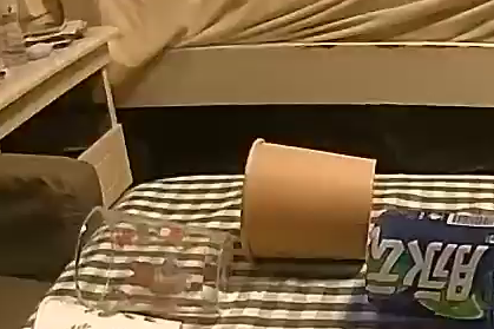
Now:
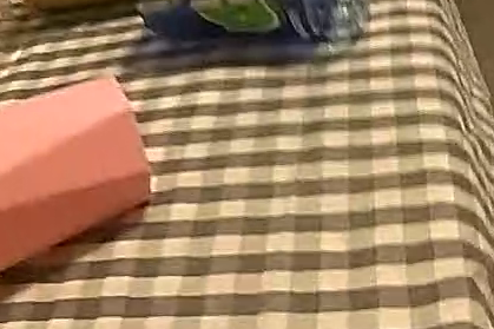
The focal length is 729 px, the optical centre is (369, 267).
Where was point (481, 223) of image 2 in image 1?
out of view
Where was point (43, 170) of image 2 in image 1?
out of view
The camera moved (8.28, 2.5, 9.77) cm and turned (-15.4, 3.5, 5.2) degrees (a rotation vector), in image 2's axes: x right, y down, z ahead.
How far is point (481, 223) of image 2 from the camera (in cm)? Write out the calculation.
In image 1: out of view, so can't triangulate
Estimated depth ≈ 27.3 cm
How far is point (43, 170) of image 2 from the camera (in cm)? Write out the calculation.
In image 1: out of view, so can't triangulate
Estimated depth ≈ 24.0 cm
